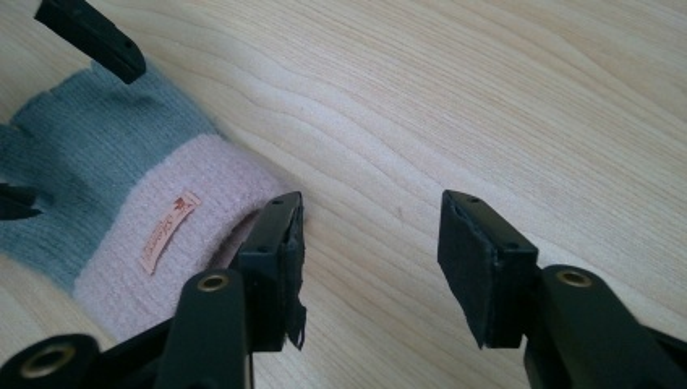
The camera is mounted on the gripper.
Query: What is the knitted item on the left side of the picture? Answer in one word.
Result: Glove
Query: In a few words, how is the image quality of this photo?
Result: Slightly soft and grainy
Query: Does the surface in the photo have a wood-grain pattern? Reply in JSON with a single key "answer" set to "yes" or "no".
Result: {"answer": "yes"}
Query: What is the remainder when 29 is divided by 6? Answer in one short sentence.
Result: The remainder is 5.
Query: Is the separation between the glove @ 104,180 and the camera under 10 centimeters? True or false?
Result: False
